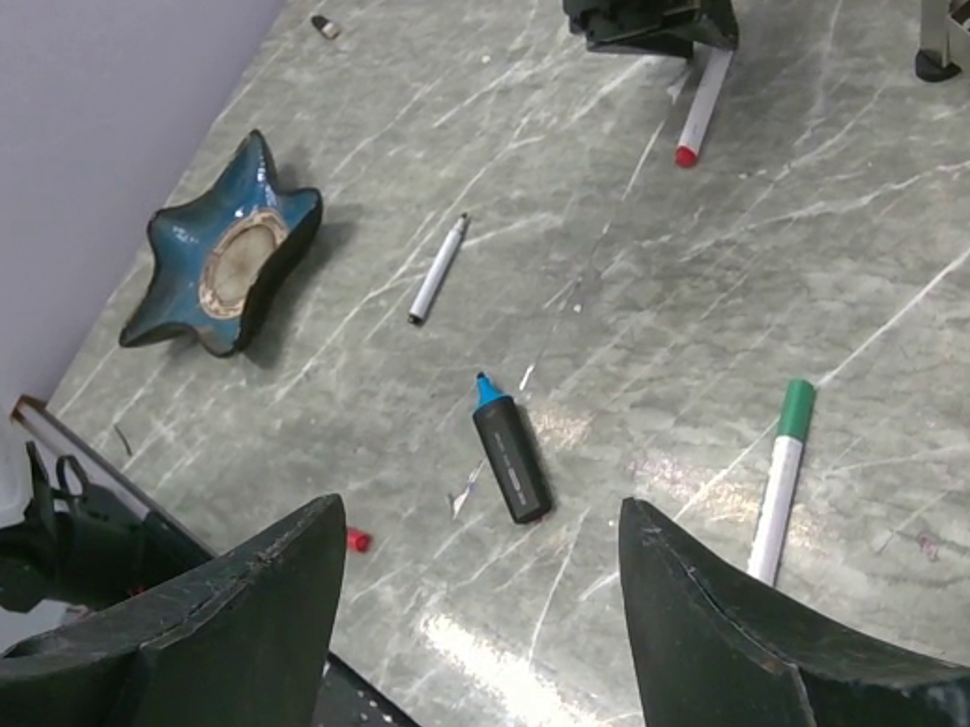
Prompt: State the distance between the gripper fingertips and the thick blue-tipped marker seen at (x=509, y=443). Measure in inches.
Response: 10.6

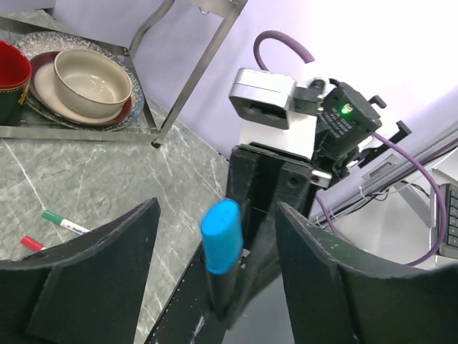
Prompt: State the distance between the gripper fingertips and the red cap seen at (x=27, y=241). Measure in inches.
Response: 15.5

